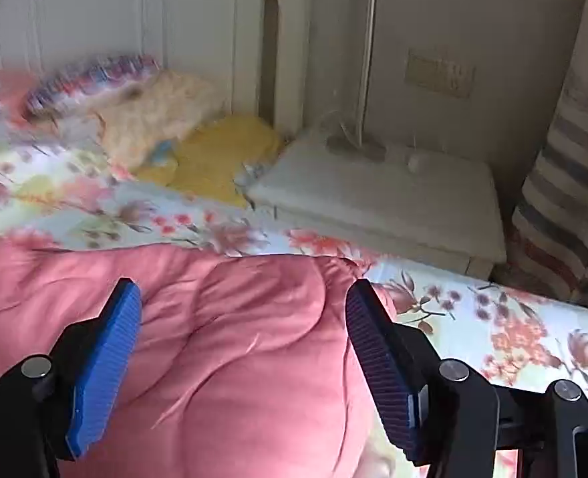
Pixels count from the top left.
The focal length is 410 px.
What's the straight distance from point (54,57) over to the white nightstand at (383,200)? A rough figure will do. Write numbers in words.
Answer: one thousand one hundred ninety-one millimetres
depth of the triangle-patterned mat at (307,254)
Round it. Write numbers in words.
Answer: no triangle-patterned mat in view
